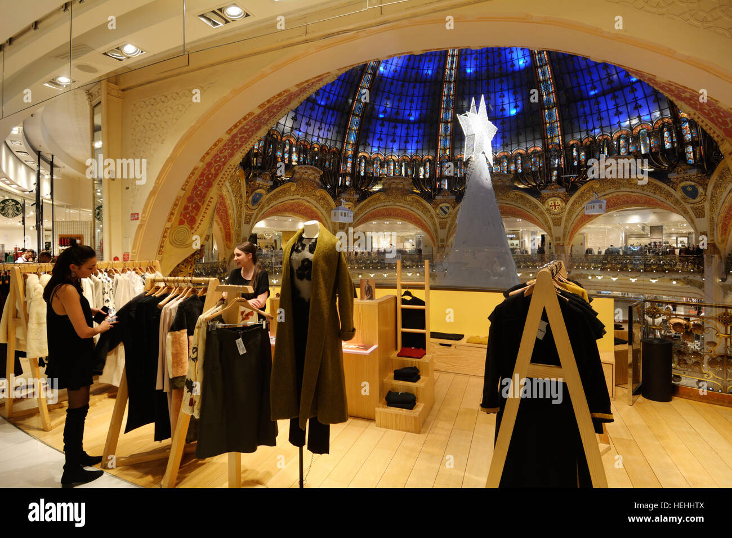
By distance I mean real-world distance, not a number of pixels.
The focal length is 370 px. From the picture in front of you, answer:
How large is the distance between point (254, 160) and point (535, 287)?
1582 centimetres

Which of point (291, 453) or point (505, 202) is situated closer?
point (291, 453)

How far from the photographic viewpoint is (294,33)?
4.53 m

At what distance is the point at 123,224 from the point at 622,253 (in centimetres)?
1431

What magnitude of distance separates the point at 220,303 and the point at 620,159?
20.0 meters

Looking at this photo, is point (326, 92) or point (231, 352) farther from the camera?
point (326, 92)

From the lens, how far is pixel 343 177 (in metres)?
19.9

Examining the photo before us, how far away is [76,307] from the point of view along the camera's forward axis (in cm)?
251

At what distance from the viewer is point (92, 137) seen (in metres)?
5.85

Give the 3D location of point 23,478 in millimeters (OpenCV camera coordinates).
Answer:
(-2530, 1547, 2730)

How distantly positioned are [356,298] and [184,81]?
4.10 metres

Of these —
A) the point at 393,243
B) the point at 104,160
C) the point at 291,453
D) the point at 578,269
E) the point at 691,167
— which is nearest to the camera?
the point at 291,453

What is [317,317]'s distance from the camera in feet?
7.27

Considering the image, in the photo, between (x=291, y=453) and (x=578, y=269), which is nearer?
(x=291, y=453)

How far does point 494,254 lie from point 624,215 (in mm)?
16281

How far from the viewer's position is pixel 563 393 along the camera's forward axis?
1.87 metres

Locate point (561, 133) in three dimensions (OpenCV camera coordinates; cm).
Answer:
(967, -669, 1823)

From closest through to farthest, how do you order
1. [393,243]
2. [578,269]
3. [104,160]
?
[104,160] → [578,269] → [393,243]

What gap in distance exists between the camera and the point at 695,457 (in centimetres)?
295

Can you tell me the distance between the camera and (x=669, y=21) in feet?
11.0

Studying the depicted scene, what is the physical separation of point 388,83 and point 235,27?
15620 millimetres

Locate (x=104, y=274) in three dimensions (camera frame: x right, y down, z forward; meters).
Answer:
(-3.04, 0.06, 4.29)

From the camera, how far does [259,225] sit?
19406 millimetres
